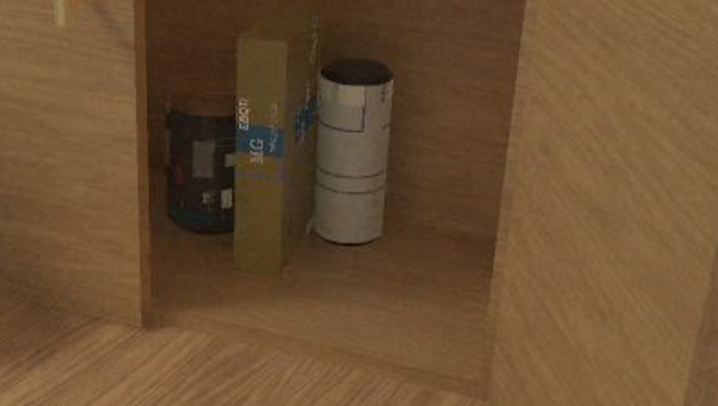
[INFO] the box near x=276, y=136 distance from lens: 31.4 inches
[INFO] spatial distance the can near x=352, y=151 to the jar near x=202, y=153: 4.4 inches
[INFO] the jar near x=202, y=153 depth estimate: 33.9 inches
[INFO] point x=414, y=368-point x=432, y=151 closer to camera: Point x=414, y=368
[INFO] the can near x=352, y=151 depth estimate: 33.7 inches
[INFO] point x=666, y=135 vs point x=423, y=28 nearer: Point x=666, y=135
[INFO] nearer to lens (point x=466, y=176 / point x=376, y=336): Point x=376, y=336
